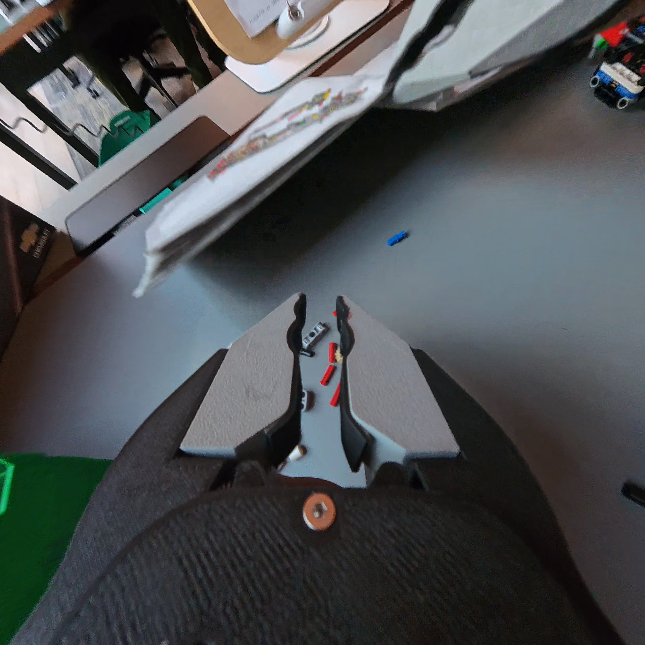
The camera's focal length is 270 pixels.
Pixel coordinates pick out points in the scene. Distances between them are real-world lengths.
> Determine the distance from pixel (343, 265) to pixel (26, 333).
The 3D distance between pixel (343, 265) and pixel (26, 333) comes to 15 inches.
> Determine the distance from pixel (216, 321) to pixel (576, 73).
The 3D distance between pixel (216, 321) and pixel (576, 73) comes to 16 inches.
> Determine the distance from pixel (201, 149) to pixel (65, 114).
The 3D distance between pixel (201, 149) and pixel (65, 114) comes to 134 inches.
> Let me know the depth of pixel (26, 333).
Pixel (26, 333) has a depth from the camera of 12 inches.
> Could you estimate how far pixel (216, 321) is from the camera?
In this image, the depth of pixel (216, 321) is roughly 10 inches.
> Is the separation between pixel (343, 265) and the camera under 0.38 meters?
Yes
